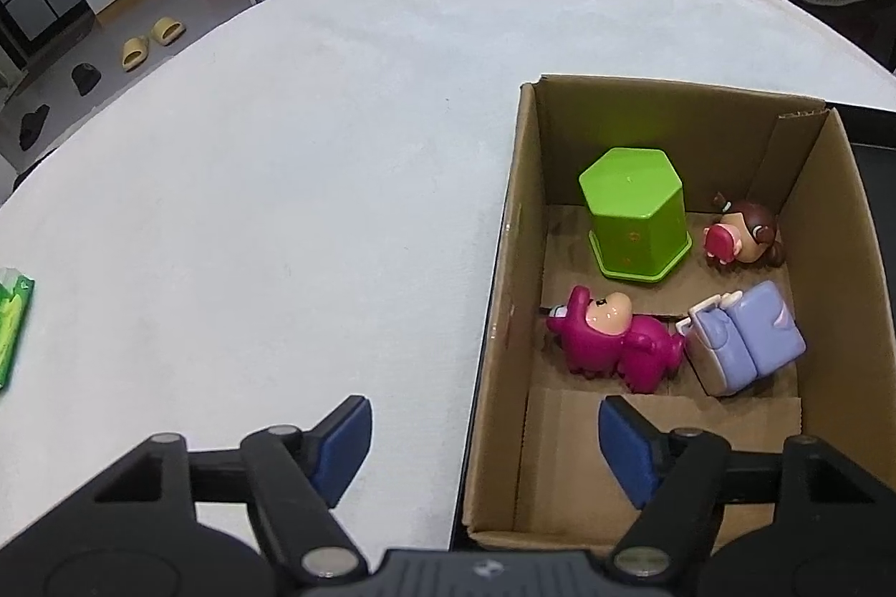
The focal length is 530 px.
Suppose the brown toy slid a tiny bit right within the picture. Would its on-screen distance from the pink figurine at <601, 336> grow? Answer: Yes
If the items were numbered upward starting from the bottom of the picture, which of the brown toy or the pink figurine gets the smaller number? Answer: The pink figurine
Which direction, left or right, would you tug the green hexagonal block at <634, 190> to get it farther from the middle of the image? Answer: Right
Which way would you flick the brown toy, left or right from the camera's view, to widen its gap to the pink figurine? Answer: Right
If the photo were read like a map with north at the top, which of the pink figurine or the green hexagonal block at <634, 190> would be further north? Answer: The green hexagonal block
